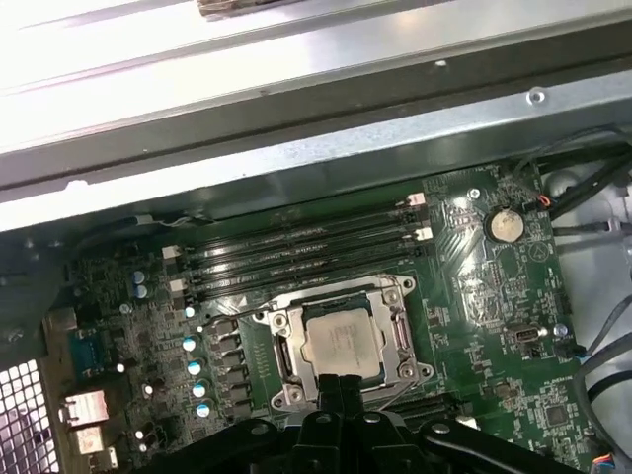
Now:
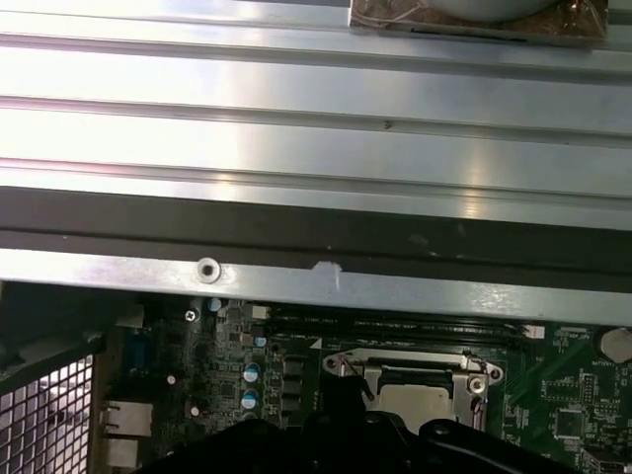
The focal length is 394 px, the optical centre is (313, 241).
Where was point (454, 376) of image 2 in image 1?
[369, 295]
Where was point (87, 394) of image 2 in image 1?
[39, 395]
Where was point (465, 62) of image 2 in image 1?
[313, 18]
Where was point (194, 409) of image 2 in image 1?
[147, 388]
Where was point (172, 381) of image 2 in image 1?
[122, 369]
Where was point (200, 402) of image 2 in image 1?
[153, 381]
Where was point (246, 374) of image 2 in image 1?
[185, 345]
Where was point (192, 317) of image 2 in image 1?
[126, 309]
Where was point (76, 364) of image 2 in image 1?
[17, 369]
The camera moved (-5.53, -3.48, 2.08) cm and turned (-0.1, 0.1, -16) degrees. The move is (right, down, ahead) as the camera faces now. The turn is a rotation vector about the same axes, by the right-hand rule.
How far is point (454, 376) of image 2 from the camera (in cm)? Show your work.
Same point in image 1: (369, 295)
Lens distortion: small
Without the rotation = (369, 295) rotated by (0.1, -0.1, 16) degrees = (351, 308)
Parallax in x = 351 - 454 = -103 px
Pixels from centre = 351 - 313 = 38 px
Depth = (focal length * move right - pixels from centre * move ahead) / parallax = (394 * (-5.53) - 38 * 2.08) / (-103) = (-2178.82 - 79.04) / (-103) = -2257.86 / (-103) = 21.9 cm
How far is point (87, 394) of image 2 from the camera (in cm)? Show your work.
Same point in image 1: (39, 395)
Lens distortion: small
Without the rotation = (39, 395) rotated by (0.1, -0.1, 16) degrees = (6, 313)
Parallax in x = 6 - 87 = -81 px
Pixels from centre = 6 - 313 = -307 px
Depth = (focal length * move right - pixels from centre * move ahead) / parallax = (394 * (-5.53) - (-307) * 2.08) / (-81) = (-2178.82 - (-638.56)) / (-81) = -1540.26 / (-81) = 19.0 cm
